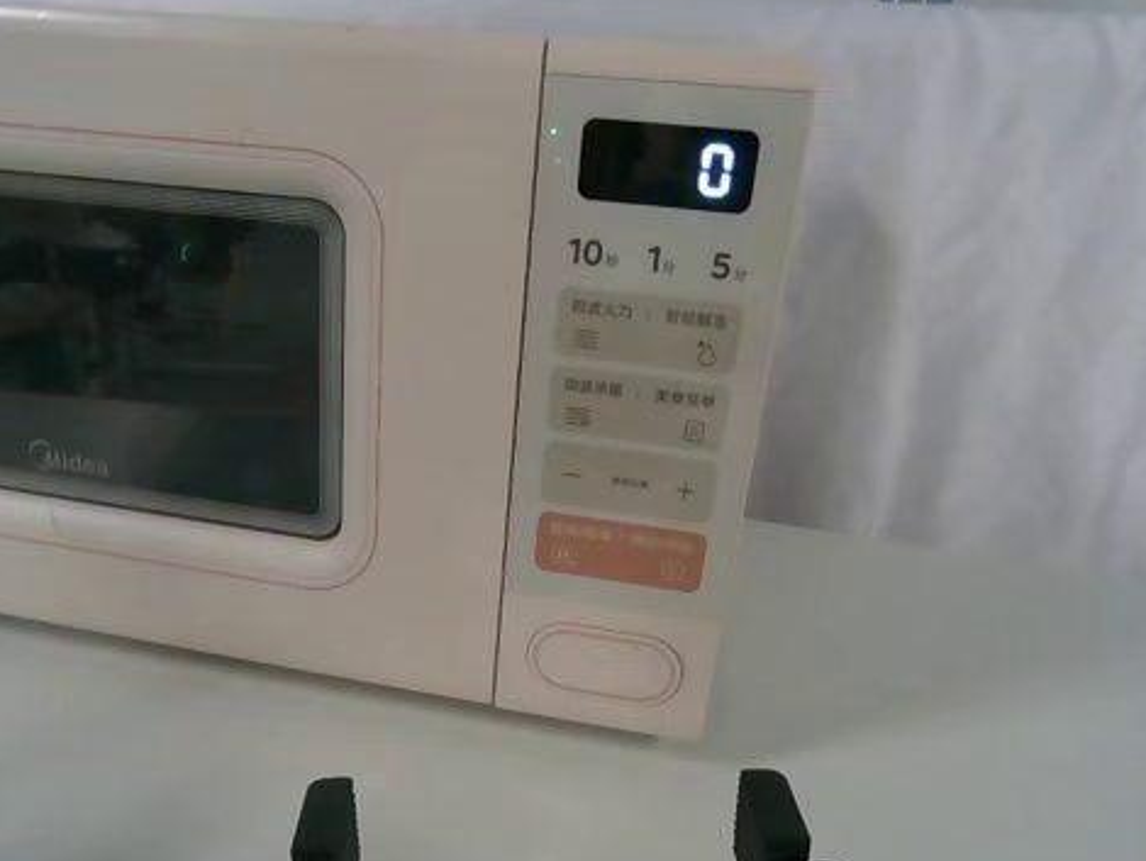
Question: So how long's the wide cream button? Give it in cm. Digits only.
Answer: 5.8

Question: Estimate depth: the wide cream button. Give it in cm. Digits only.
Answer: 35.7

